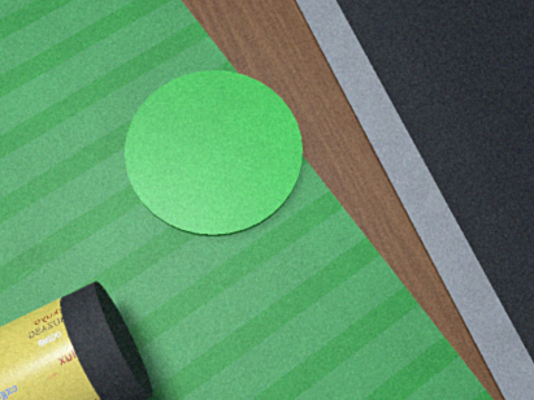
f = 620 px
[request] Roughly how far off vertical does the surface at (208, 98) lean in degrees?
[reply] 90
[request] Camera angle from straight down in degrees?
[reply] 19
